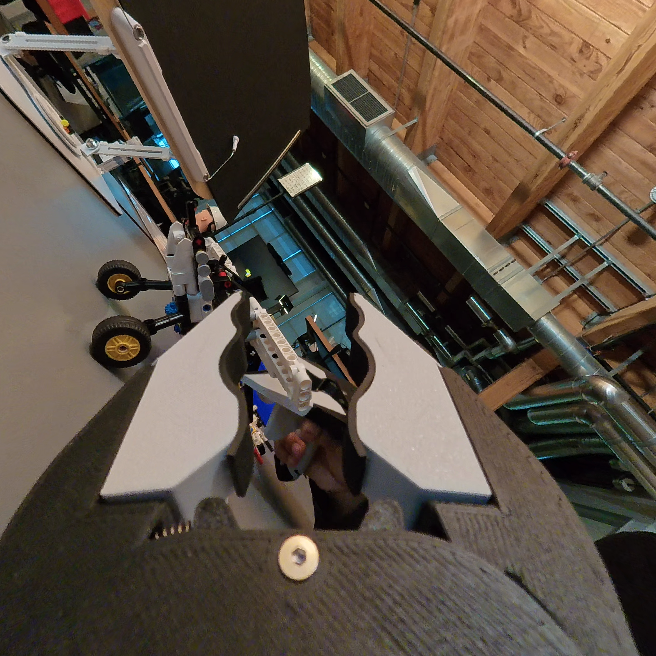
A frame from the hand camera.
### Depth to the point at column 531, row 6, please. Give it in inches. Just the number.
93.5

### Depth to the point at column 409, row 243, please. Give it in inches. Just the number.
190.1

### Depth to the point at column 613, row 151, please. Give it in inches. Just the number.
97.1

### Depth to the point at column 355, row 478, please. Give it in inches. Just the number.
3.0

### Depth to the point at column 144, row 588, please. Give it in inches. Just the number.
1.8

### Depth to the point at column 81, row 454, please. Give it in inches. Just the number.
2.6

